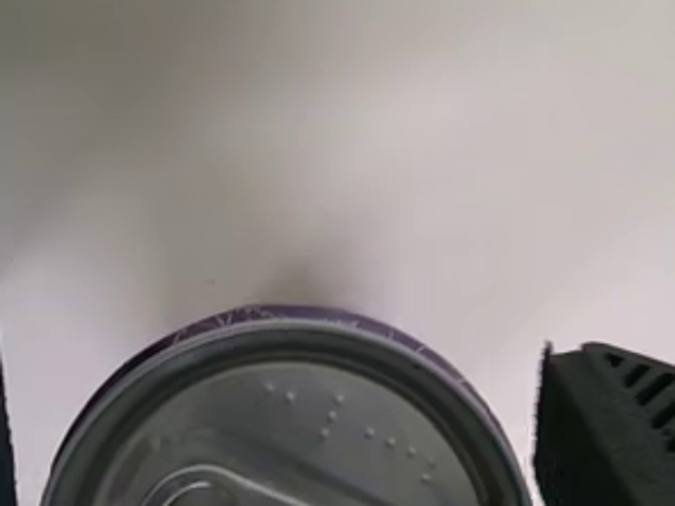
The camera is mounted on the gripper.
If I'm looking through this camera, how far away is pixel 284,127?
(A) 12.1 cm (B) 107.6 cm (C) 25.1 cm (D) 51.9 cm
C
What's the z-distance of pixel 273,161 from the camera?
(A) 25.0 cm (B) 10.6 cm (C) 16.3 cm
A
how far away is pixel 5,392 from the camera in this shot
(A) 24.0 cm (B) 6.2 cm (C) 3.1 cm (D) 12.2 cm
A
